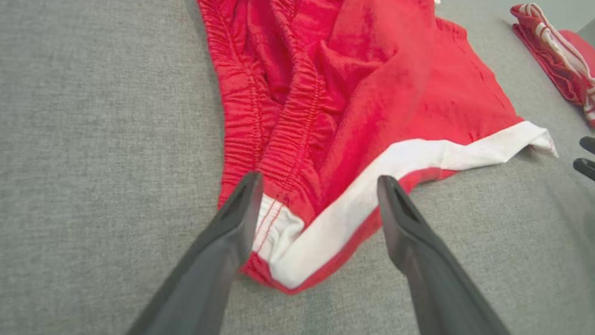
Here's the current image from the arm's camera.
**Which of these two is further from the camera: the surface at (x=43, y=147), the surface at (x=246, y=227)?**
the surface at (x=43, y=147)

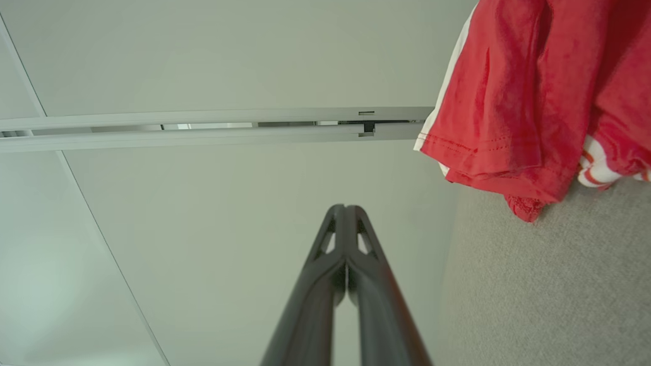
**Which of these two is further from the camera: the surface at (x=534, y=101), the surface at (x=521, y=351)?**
the surface at (x=521, y=351)

